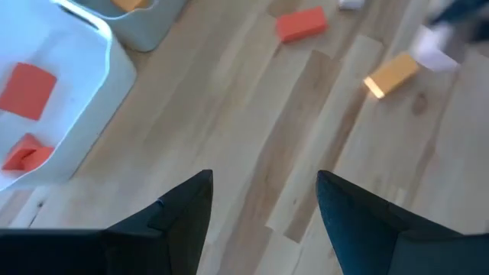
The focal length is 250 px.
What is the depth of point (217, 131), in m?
0.304
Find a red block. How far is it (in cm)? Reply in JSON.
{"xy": [301, 24], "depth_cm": 31.4}
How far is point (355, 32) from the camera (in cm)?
32.5
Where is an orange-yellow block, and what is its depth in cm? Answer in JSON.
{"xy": [399, 69], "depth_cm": 30.1}
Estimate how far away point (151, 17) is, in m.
0.282
